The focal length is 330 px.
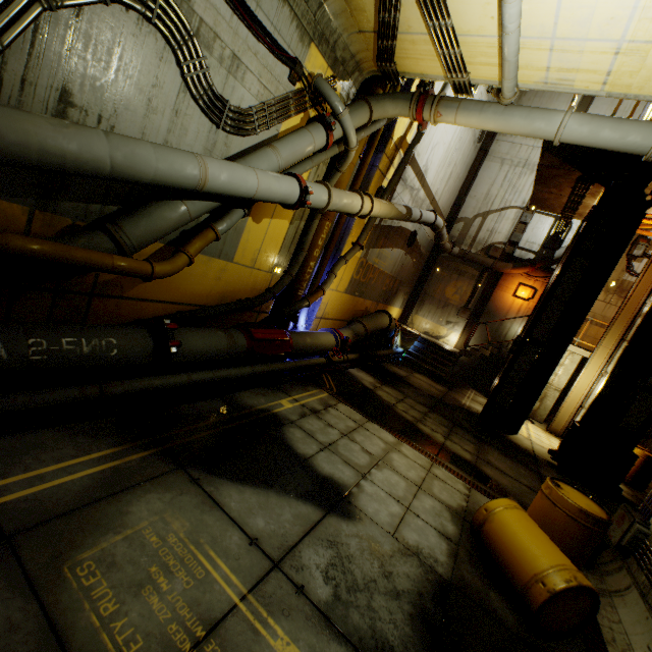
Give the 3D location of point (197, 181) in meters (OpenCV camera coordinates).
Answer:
(-1.70, -1.90, 4.30)

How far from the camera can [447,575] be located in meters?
3.83

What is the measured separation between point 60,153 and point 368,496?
17.5 ft

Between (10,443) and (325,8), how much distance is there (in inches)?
321

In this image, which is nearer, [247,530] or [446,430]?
[247,530]

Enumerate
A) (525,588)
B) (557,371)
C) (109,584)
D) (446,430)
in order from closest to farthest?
(109,584) < (525,588) < (446,430) < (557,371)

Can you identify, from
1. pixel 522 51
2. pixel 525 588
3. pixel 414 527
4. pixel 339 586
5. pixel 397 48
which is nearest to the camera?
pixel 339 586

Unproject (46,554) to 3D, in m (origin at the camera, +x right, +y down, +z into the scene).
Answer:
(-2.08, 1.70, 2.42)

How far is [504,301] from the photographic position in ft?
54.9

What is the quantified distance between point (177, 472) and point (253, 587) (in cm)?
146

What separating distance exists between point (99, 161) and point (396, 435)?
21.6 feet

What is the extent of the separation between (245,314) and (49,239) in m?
4.44

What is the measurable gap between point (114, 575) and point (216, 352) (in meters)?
3.76

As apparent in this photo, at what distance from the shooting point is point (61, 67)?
12.2 feet

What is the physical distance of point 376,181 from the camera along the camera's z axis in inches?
408

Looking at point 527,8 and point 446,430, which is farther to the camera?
point 446,430

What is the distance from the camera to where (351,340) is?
1112 cm

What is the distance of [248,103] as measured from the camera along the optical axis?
571 centimetres

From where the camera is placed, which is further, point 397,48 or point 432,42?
point 397,48

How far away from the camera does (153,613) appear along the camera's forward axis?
2.35 m

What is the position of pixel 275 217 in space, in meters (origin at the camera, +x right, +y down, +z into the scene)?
(-1.15, -2.48, 7.46)

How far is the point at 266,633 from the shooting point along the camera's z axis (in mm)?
2521

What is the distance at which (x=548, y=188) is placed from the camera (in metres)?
11.6
